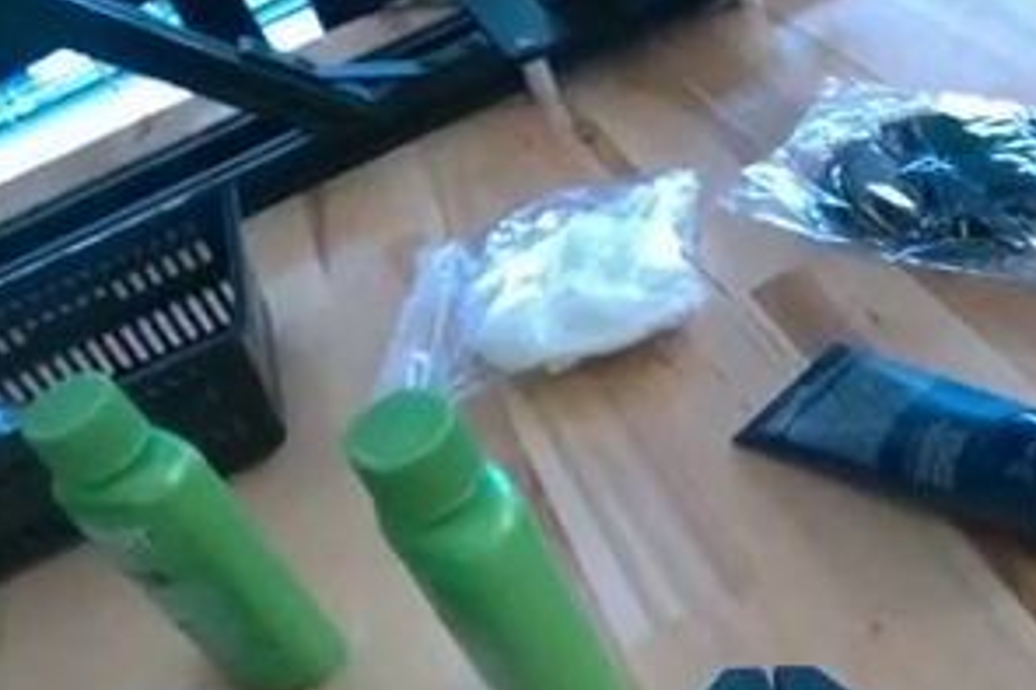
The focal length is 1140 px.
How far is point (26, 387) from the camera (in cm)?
42.4
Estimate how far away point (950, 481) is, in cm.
27.1
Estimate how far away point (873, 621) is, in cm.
27.1
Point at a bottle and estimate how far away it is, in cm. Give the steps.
Pixel: (488, 597)
Edge pixels: (442, 615), (545, 544)
Apparent size = √((545 − 442)² + (615 − 544)²) = 125 px
Physical size ≈ 2.5 cm
Distance = focal length × physical size / apparent size = 1140 × 2.5 / 125 = 22.8 cm
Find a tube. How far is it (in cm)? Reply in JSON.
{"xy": [939, 439], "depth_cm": 27.6}
